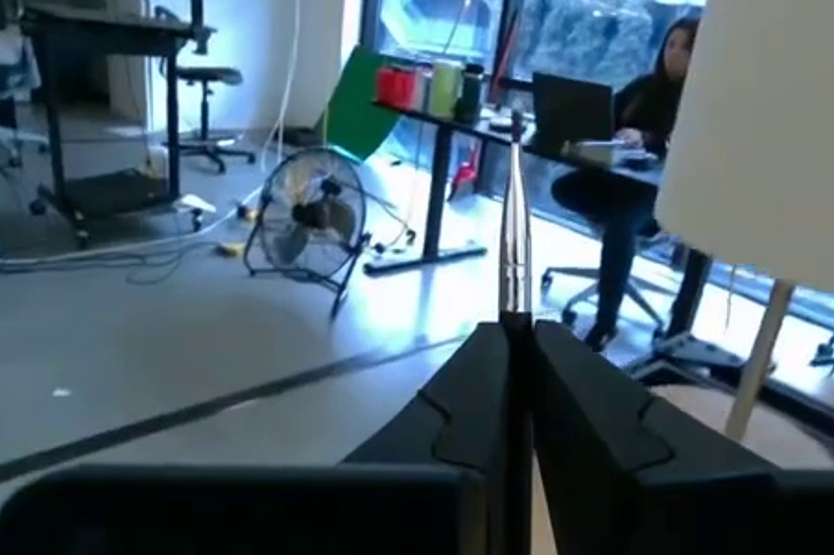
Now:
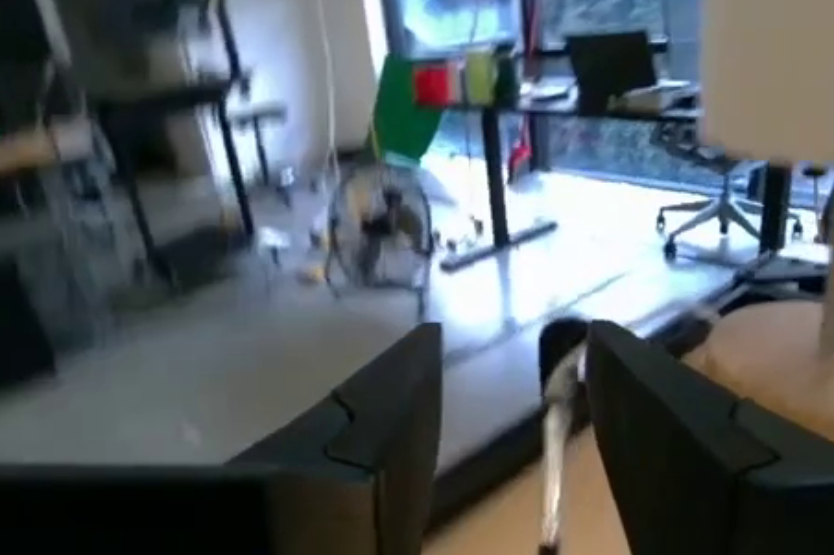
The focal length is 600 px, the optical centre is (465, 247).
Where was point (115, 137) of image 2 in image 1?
[47, 58]
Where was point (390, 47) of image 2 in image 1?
[361, 38]
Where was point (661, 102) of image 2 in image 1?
[612, 158]
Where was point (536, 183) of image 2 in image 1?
[475, 206]
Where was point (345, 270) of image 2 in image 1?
[267, 250]
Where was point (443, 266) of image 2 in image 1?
[367, 268]
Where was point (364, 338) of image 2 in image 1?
[270, 324]
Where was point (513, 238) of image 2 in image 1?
[442, 255]
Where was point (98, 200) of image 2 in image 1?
[12, 116]
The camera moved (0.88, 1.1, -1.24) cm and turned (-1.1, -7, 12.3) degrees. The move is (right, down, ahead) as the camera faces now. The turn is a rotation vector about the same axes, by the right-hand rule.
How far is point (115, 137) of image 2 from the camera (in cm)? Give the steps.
Same point in image 1: (47, 58)
Lens distortion: small
With the camera's turn undone = (47, 58) rotated by (1.1, 7, -12.3) degrees = (117, 140)
Disparity in y = 140 - 137 = 3 px, too small to triangulate
Depth by eye ≈ 284.8 cm
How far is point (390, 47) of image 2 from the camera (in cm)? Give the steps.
Same point in image 1: (361, 38)
Lens distortion: small
With the camera's turn undone = (361, 38) rotated by (1.1, 7, -12.3) degrees = (392, 48)
Disparity in x = 392 - 390 = 2 px, too small to triangulate
Depth by eye ≈ 439.6 cm
